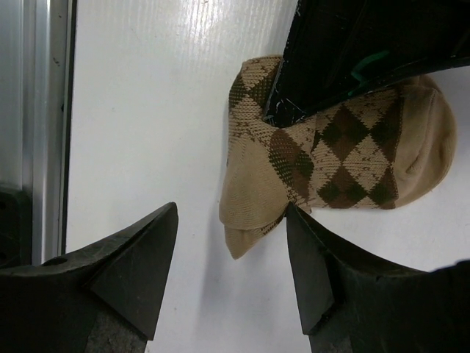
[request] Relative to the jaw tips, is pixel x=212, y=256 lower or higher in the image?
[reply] Lower.
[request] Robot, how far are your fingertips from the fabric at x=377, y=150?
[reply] Approximately 10.0 cm.
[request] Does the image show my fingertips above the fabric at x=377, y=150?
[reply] No.
